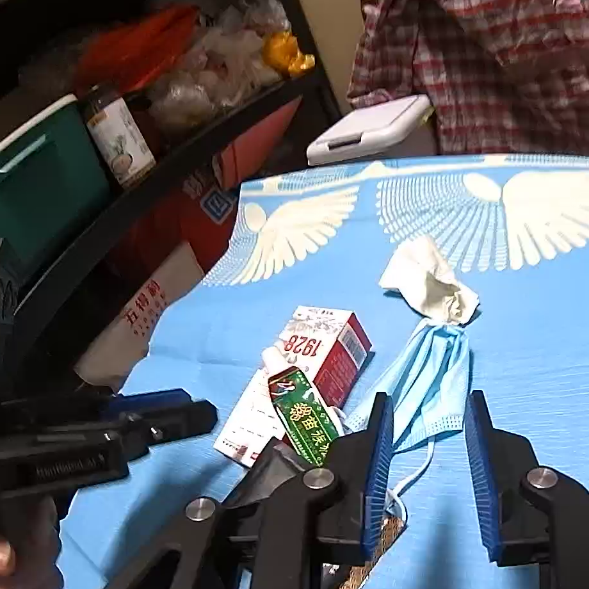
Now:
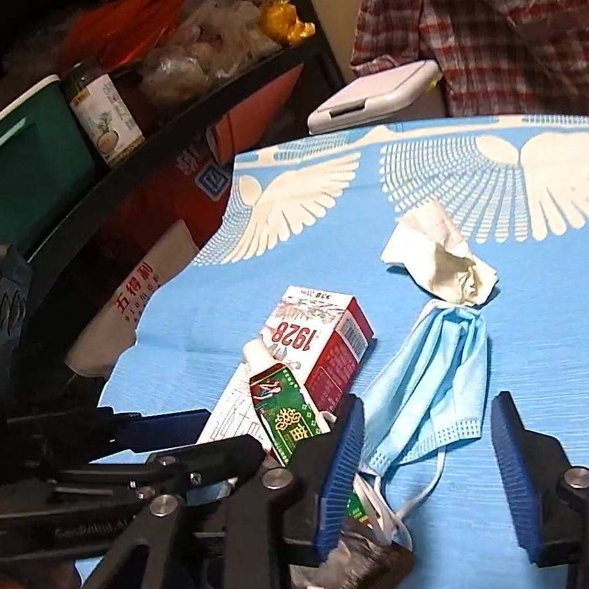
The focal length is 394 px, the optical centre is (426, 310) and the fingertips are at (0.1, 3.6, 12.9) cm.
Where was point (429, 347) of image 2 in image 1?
[421, 357]
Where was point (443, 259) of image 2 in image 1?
[433, 285]
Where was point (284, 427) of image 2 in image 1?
[297, 419]
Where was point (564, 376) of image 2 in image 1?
[534, 380]
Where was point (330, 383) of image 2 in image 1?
[334, 384]
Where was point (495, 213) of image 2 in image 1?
[478, 245]
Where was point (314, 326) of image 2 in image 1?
[319, 337]
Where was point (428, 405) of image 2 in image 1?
[419, 404]
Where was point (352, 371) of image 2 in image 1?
[353, 375]
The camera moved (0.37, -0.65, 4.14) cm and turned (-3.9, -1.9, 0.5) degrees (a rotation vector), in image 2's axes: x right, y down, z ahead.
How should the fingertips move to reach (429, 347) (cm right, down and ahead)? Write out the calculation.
In image 1: (421, 357)
Lens distortion: small
Without the rotation = (421, 357) rotated by (3.9, 1.9, -0.5) degrees = (434, 330)
Disparity in y = 330 - 347 = -17 px
Pixels from centre = 330 - 310 = 20 px
Depth = (focal length * move down - pixels from centre * move ahead) / disparity = (394 * (-0.65) - 20 * 4.14) / (-17) = (-256.1 - 82.8) / (-17) = -338.9 / (-17) = 19.9 cm
Right of the camera = (x - centre x) * depth / focal length = (429 - 426) * 19.9 / 394 = 0.2 cm
Down from the camera = (y - centre y) * depth / focal length = (347 - 310) * 19.9 / 394 = 1.9 cm
From the fingertips = (right, down, depth) - fingertips = (0.2, 1.9, 19.9) - (0.1, 3.6, 12.9) = (0.1, -1.7, 7.0) cm
Is that point where the fingertips would close? no
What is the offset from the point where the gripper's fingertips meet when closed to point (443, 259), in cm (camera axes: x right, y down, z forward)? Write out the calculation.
In image 1: (433, 285)
Lens distortion: small
Without the rotation = (433, 285) rotated by (3.9, 1.9, -0.5) degrees = (446, 258)
Disparity in x = 446 - 443 = 3 px, too small to triangulate
Depth by eye ~ 25.0 cm
Right of the camera = (x - centre x) * depth / focal length = (443 - 426) * 25.0 / 394 = 1.1 cm
Down from the camera = (y - centre y) * depth / focal length = (259 - 310) * 25.0 / 394 = -3.2 cm
From the fingertips = (right, down, depth) - fingertips = (1.1, -3.2, 25.0) - (0.1, 3.6, 12.9) = (1.0, -6.8, 12.1) cm
Is that point where the fingertips would close? no
